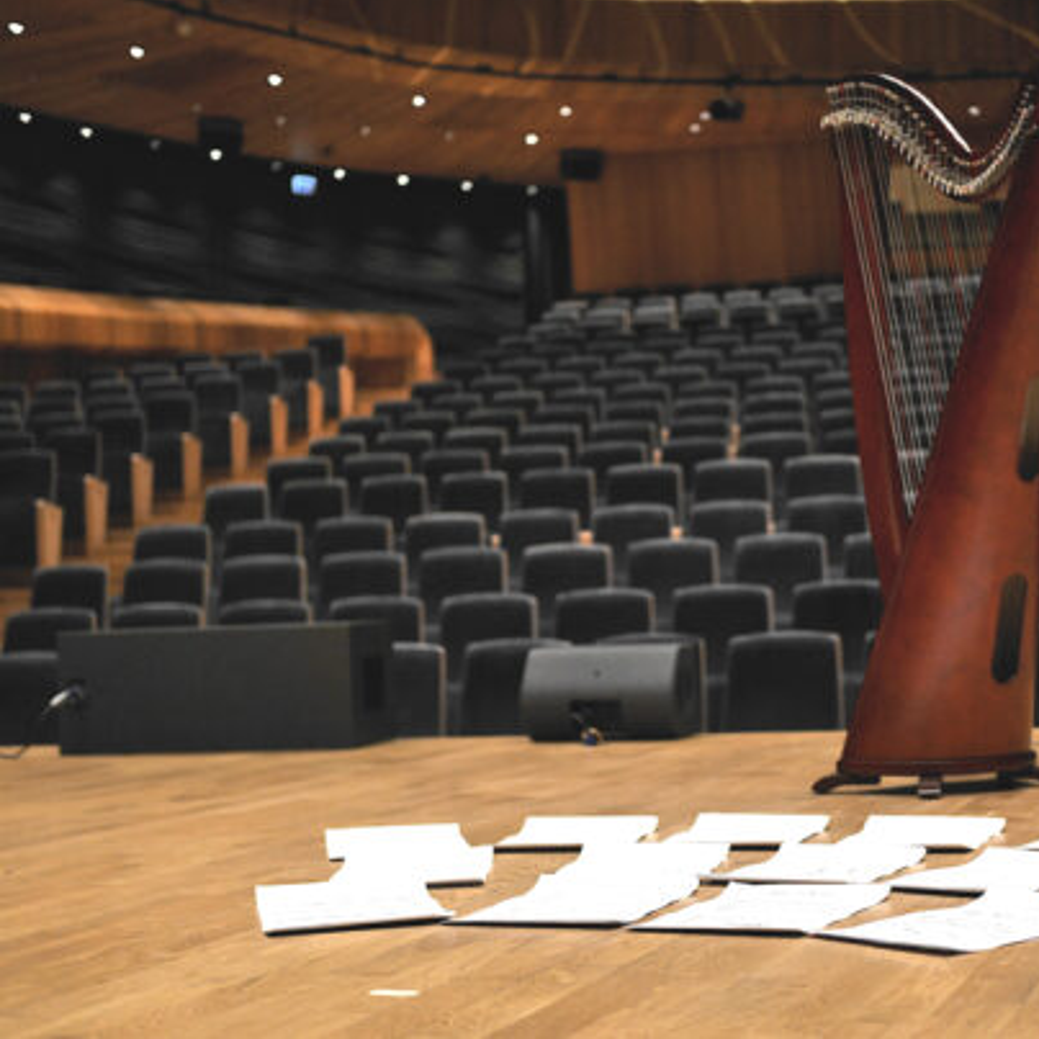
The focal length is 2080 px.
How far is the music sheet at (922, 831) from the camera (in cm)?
407.9
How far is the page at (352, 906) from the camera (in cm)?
255.3
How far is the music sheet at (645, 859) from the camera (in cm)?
287.0
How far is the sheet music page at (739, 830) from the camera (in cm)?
322.7
